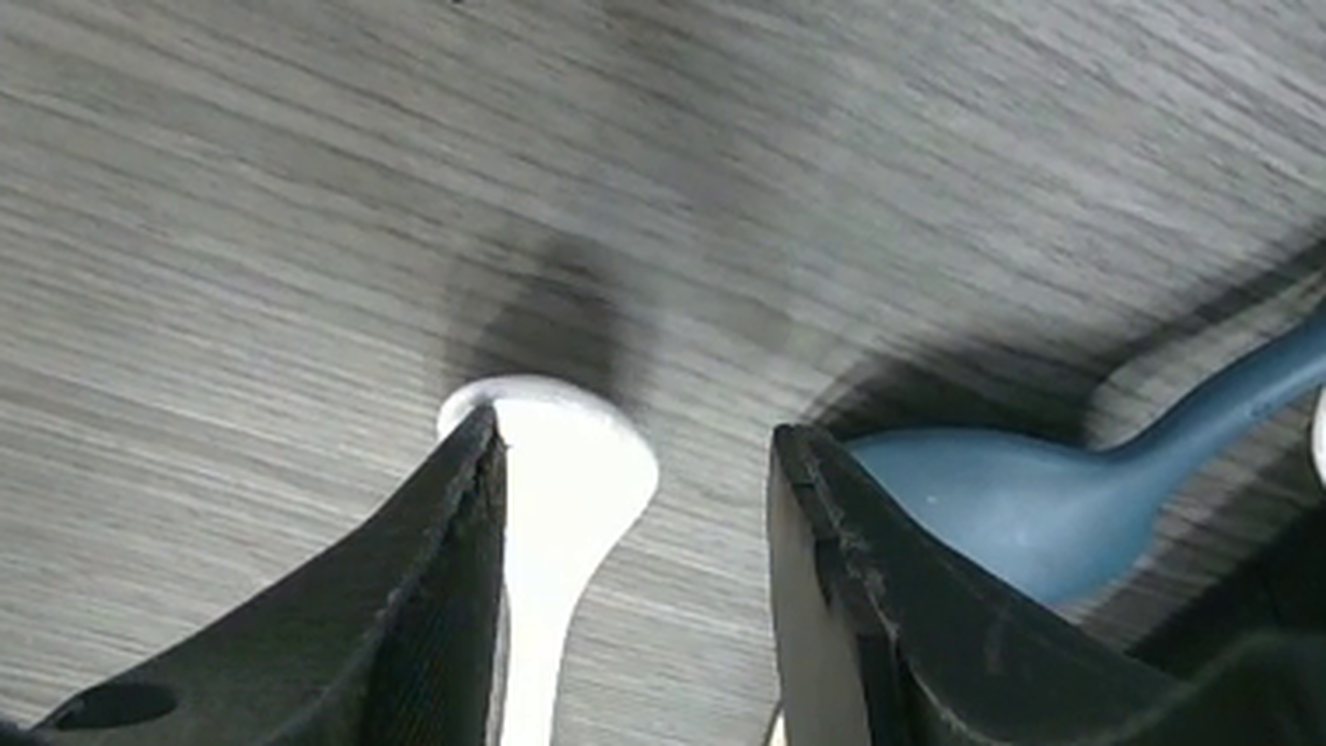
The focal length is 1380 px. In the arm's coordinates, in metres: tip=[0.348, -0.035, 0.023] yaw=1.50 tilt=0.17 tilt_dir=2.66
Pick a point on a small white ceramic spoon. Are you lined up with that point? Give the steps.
Small white ceramic spoon: at (579, 460)
Going straight down, the gripper lands at: (641, 368)
Error right in the image ≈ -0.007 m
Error up in the image ≈ -0.010 m
Image right, in the arm's axes = (cos(yaw), sin(yaw)) = (cos(1.50), sin(1.50)) = (0.071, 0.997)
Image up, in the arm's axes = (-sin(yaw), cos(yaw)) = (-0.997, 0.071)
Move = error right × image right + error up × image up = -0.007 × (0.071, 0.997) + (-0.010) × (-0.997, 0.071) = (0.009, -0.008) m
Goal = tip + move = (0.348, -0.035) + (0.009, -0.008) = (0.357, -0.043) m
Distance to move = √(0.009² + (-0.008)²) = 0.012 m
Lined up (within 0.02 m)? 0.012 < 0.02, so yes
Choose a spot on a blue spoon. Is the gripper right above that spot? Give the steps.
Blue spoon: at (1044, 513)
Going straight down, the gripper lands at: (641, 368)
Error right in the image ≈ 0.045 m
Error up in the image ≈ -0.009 m
Image right, in the arm's axes = (cos(yaw), sin(yaw)) = (cos(1.50), sin(1.50)) = (0.071, 0.997)
Image up, in the arm's axes = (-sin(yaw), cos(yaw)) = (-0.997, 0.071)
Move = error right × image right + error up × image up = 0.045 × (0.071, 0.997) + (-0.009) × (-0.997, 0.071) = (0.012, 0.044) m
Goal = tip + move = (0.348, -0.035) + (0.012, 0.044) = (0.360, 0.009) m
Distance to move = √(0.012² + 0.044²) = 0.046 m
Lined up (within 0.02 m)? 0.046 ≥ 0.02, so no
